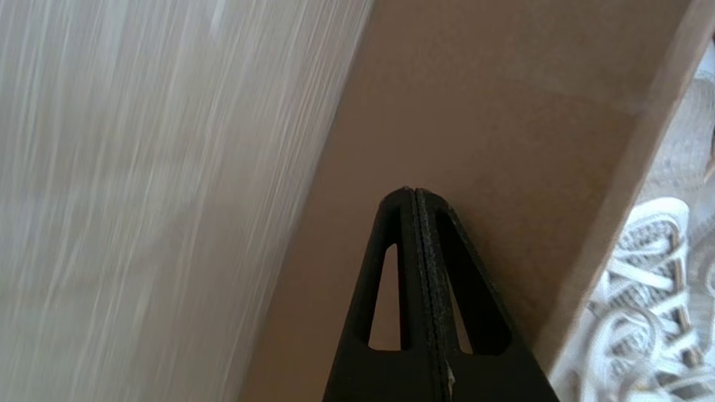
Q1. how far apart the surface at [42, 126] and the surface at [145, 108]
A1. 3.8 cm.

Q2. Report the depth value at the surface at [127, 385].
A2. 24.3 cm.

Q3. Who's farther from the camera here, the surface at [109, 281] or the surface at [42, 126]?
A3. The surface at [109, 281].

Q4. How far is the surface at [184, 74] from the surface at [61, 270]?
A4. 10.0 cm.

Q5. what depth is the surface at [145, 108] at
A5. 20.6 cm.

